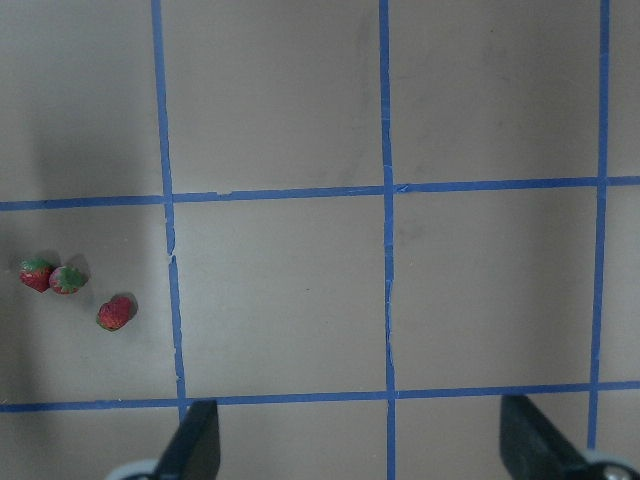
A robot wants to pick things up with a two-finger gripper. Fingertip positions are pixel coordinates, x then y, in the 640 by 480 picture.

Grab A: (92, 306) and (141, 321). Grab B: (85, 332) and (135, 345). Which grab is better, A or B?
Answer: A

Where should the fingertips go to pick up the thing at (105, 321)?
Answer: [[103, 293], [130, 332]]

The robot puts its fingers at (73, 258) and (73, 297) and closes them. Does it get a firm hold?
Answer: Yes

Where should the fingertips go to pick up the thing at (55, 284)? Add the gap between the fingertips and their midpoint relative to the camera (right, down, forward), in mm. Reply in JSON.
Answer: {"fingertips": [[57, 252], [84, 304]], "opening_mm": 65, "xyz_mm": [-280, 41, 518]}

